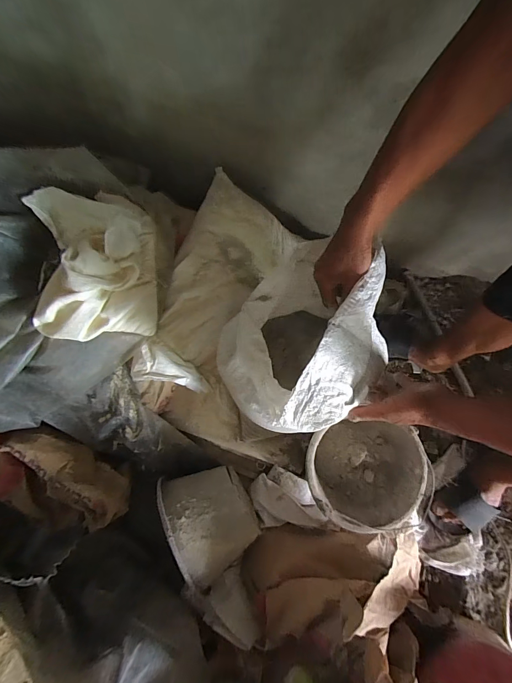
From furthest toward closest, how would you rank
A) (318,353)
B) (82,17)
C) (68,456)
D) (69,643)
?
(68,456) → (69,643) → (82,17) → (318,353)

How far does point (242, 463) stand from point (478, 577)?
0.627 m

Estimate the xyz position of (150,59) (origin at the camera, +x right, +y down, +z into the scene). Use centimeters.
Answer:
(-19.3, -51.8, 60.7)

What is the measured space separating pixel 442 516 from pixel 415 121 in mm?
871

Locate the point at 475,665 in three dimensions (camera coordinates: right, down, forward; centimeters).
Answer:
(34.8, 51.2, 52.3)

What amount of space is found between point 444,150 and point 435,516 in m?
0.832

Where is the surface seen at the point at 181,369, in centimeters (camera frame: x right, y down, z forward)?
(-17.0, 6.4, 75.7)

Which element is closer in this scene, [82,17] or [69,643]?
[82,17]

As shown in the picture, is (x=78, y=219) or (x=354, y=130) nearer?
(x=354, y=130)

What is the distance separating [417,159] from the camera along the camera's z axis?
35.7cm

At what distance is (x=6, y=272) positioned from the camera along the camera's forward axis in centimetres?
71.0

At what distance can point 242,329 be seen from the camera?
49.6cm

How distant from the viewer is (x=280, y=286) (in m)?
0.526

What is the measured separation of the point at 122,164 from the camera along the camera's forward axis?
777 millimetres

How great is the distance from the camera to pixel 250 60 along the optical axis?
1.815 ft

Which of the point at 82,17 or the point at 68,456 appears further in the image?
the point at 68,456

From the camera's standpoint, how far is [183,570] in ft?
2.082

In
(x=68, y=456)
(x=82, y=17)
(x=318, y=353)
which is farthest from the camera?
(x=68, y=456)

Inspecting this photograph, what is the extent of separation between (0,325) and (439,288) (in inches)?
45.36

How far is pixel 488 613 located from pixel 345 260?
935 millimetres

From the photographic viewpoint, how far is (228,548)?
0.675 meters

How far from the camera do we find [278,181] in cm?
81.6

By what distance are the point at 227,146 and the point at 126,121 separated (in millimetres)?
252
